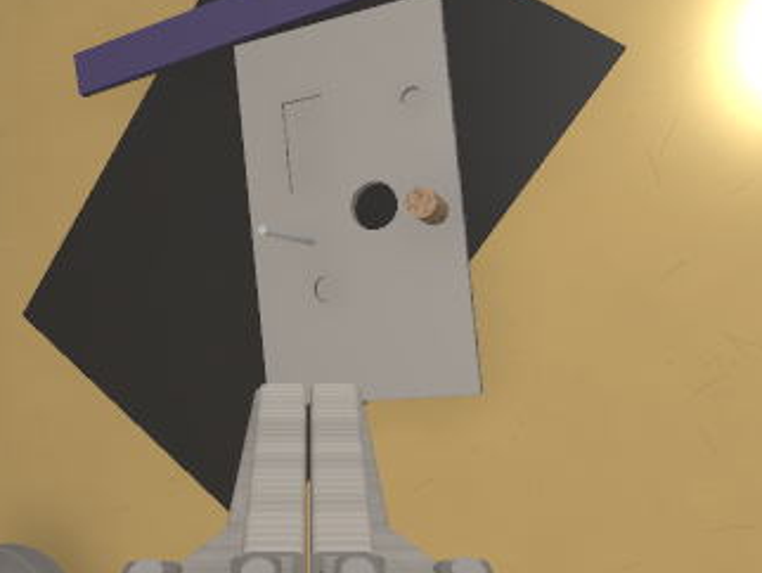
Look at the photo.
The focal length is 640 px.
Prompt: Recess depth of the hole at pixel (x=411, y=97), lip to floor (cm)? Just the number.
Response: 0.5

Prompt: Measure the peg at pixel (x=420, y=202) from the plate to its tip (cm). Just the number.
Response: 3.5

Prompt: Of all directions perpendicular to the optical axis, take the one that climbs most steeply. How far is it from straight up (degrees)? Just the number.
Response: 75

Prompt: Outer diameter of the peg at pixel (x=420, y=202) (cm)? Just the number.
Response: 1.5

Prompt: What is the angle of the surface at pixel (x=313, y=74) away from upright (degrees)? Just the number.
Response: 90

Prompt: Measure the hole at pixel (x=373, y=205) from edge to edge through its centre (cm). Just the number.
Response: 2.7

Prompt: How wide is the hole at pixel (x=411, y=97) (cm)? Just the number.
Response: 1.1

